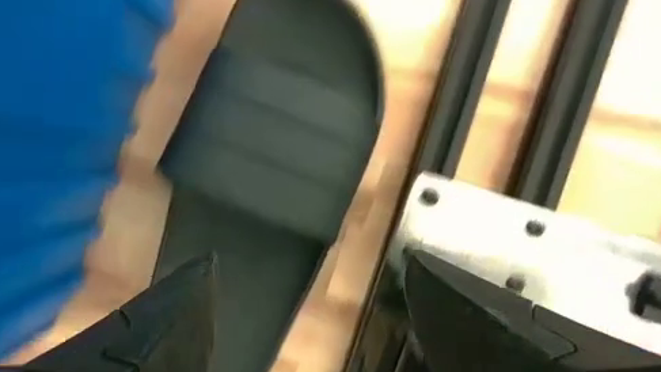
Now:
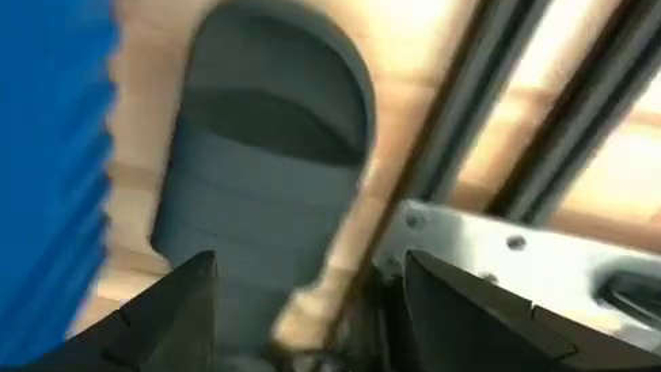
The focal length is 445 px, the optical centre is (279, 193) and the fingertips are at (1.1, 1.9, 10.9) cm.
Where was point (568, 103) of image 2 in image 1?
[543, 99]
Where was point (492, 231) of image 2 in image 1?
[509, 213]
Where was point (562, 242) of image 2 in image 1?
[583, 230]
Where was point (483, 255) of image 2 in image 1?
[504, 243]
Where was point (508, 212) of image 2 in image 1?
[519, 196]
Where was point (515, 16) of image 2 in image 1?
[487, 8]
